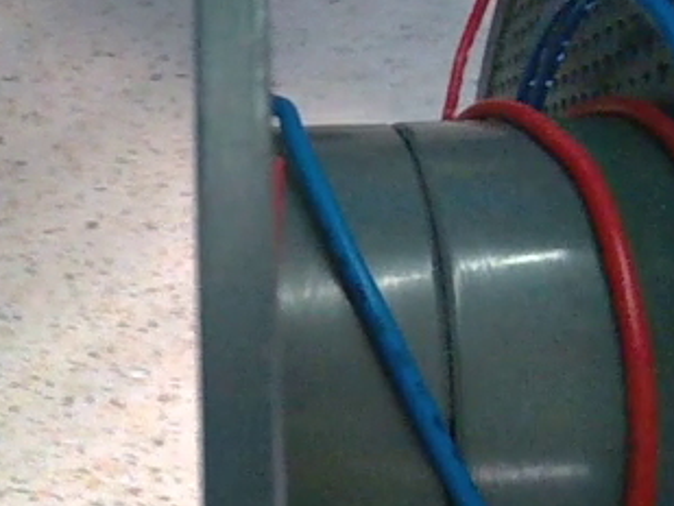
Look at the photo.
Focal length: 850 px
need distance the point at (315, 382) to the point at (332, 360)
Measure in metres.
0.004 metres.
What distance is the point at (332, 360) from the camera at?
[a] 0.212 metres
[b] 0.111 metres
b
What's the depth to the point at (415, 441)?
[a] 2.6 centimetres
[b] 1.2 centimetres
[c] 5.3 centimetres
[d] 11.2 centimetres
d
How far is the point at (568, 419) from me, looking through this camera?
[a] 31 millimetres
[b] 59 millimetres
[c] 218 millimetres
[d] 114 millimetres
d
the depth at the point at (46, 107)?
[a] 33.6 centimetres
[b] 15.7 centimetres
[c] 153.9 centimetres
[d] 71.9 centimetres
a
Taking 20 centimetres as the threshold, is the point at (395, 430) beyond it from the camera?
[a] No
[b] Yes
a
